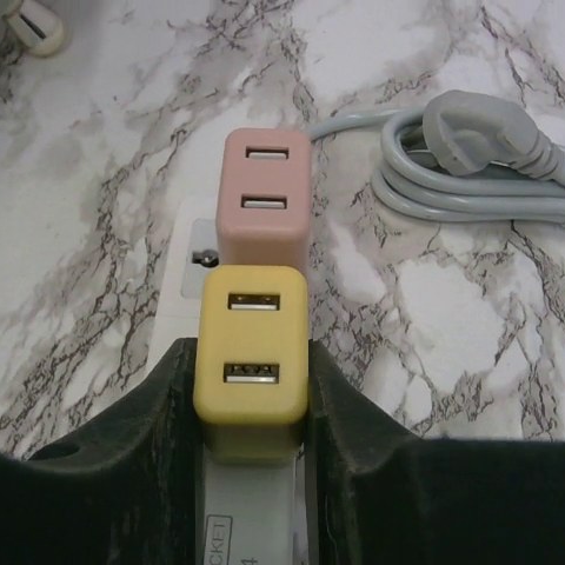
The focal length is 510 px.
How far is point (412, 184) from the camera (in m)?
0.22
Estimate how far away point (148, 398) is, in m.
0.10
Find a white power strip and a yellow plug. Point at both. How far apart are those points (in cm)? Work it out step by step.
White power strip: pixel (247, 491), depth ≈ 14.0 cm
Yellow plug: pixel (251, 365), depth ≈ 11.5 cm
Gap across the image ≈ 3.9 cm
Depth gap = 14.0 − 11.5 = 2.5 cm
Distance = √(gap across the image² + depth gap²) = √(3.9² + 2.5²) = 4.6 cm
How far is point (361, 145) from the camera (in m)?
0.25
